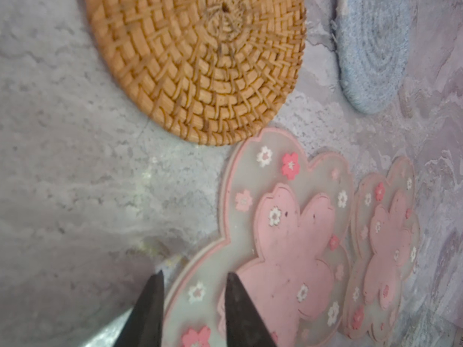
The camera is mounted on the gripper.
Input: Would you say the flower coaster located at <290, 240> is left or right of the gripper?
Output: Right, as far as I can tell.
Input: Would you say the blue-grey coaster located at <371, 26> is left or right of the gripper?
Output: Right, as far as I can tell.
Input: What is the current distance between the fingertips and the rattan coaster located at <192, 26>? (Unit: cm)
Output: 9.1 centimeters away.
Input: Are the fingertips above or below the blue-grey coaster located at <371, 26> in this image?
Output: The fingertips appear below the blue-grey coaster located at <371, 26> in the image.
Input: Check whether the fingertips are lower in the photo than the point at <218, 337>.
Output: No.
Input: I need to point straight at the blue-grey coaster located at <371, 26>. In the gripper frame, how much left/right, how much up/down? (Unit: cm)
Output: Go 12.1 centimeters to the right and 7.6 centimeters up.
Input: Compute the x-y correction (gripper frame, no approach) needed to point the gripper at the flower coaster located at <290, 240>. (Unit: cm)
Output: The sideways and vertical offset from the gripper's axis to the flower coaster located at <290, 240> is 5.6 centimeters to the right and 2.5 centimeters down.
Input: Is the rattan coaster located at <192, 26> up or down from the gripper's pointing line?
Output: For pointing at the rattan coaster located at <192, 26>, the required vertical shift in the tool frame is up.
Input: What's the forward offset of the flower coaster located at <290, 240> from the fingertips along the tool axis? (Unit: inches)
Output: That'd be 1.7 inches.
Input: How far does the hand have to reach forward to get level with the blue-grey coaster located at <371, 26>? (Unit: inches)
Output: Still 4.8 inches.
